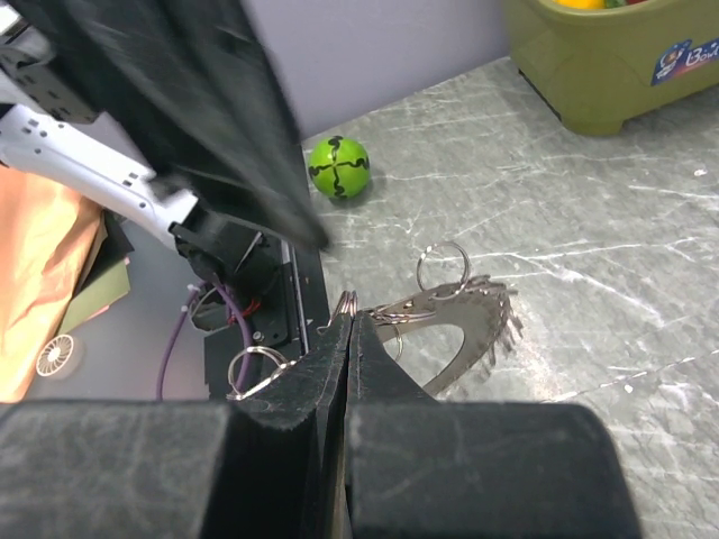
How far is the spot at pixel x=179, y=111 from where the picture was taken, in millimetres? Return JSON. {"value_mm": 157}
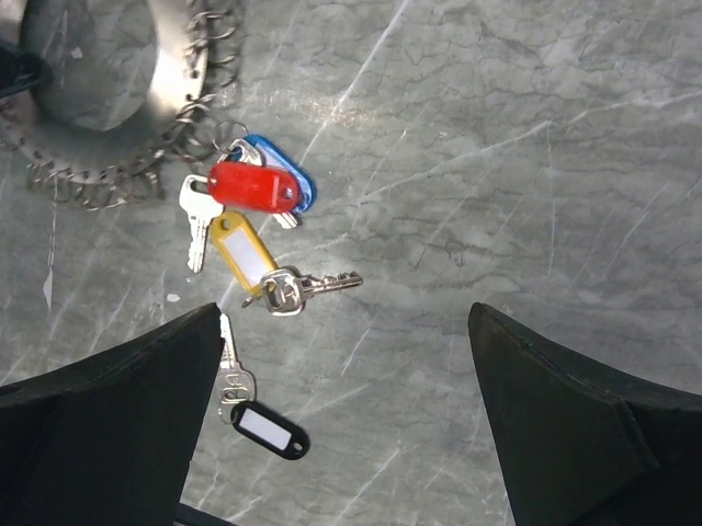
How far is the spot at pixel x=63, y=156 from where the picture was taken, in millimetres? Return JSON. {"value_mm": 245}
